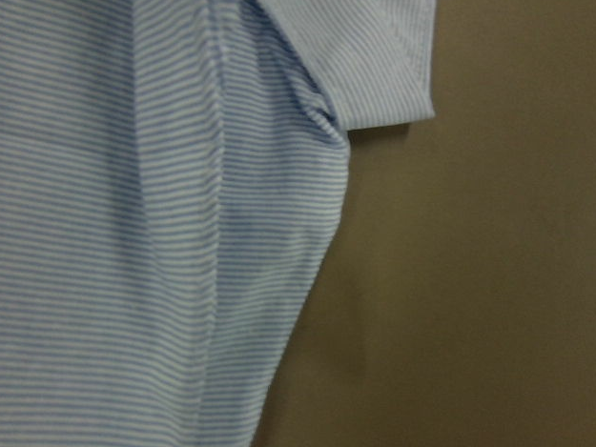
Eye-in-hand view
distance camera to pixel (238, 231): 177 millimeters
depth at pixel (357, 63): 193 millimeters
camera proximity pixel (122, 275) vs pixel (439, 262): pixel (122, 275)
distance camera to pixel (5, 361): 150 millimeters
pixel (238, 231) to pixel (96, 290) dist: 57 millimeters
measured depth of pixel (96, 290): 162 millimeters
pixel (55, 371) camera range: 156 millimeters
